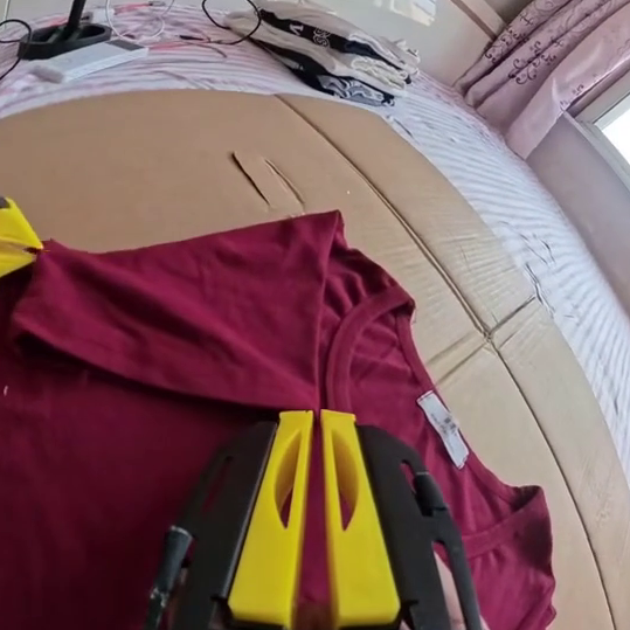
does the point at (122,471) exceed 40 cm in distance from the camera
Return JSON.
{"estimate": false}

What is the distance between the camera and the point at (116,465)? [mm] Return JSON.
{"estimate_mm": 153}

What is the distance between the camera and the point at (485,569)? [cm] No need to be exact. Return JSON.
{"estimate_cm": 21}

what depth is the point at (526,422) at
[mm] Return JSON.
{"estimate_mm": 362}

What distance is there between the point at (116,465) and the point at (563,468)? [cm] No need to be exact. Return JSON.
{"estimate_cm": 53}

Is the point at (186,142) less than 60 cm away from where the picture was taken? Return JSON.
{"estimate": true}

